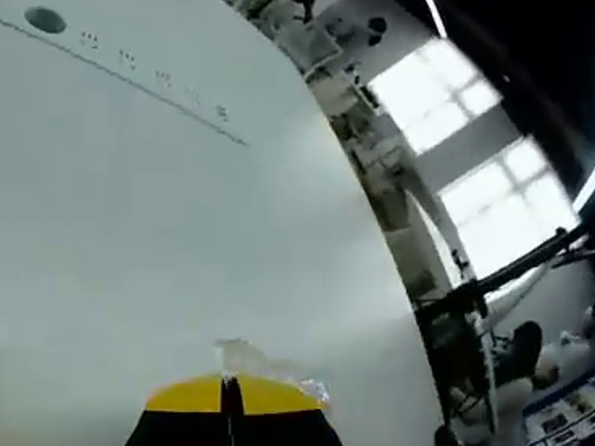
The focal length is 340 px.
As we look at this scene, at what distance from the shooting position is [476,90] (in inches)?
176.36

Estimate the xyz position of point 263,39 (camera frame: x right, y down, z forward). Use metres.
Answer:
(-0.078, -0.522, 0.871)

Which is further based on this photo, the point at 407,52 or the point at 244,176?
the point at 407,52

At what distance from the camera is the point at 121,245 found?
0.574 feet

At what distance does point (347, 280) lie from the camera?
438 mm

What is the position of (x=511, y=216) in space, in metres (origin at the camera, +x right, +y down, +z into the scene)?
(2.960, -0.070, 4.003)

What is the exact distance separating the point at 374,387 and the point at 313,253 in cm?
17.6

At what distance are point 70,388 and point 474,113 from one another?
5.440 m

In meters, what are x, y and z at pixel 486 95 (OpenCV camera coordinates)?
(2.969, -1.862, 4.392)

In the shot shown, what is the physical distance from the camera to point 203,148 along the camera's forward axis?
30.3cm

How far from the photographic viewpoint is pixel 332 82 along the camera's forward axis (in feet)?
12.783

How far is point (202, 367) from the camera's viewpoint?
0.597 feet

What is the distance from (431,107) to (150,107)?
531.4 cm

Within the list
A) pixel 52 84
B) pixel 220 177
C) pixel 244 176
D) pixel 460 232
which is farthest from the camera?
pixel 460 232

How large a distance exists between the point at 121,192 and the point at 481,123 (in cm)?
529.2

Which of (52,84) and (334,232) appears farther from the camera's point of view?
(334,232)

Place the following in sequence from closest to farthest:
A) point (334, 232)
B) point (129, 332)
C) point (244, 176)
point (129, 332) < point (244, 176) < point (334, 232)

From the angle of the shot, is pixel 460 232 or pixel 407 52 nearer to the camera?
pixel 460 232

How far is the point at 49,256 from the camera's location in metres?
0.132

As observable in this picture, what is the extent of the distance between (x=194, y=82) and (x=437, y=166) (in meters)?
4.825

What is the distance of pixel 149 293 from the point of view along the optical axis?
0.579 ft

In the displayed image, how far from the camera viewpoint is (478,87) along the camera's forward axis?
447.1cm

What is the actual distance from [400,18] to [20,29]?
256.59 inches
